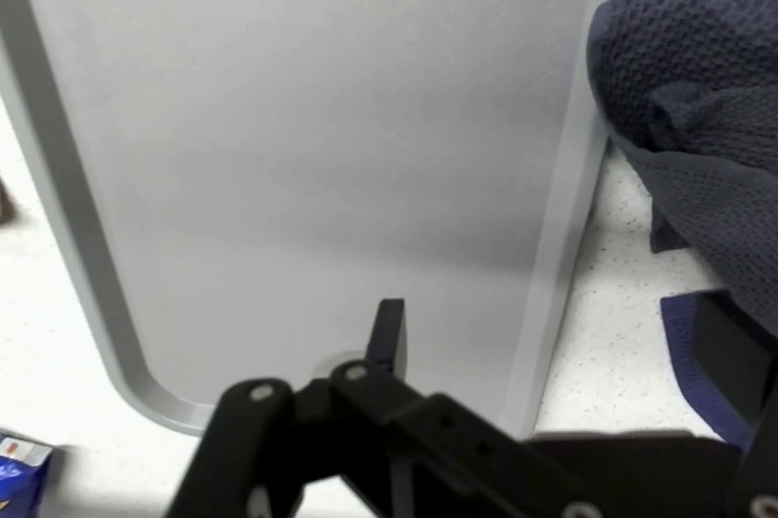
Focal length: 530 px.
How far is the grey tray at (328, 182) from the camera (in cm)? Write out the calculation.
Real size: about 30.5 cm
Edges: (50, 218), (588, 218)
Apparent size = 588 - 50 = 538 px
Depth = focal length * real size / apparent size = 530 * 30.5 / 538 = 30.0 cm
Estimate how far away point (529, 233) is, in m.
0.307
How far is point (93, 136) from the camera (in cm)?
29.5
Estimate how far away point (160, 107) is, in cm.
28.3
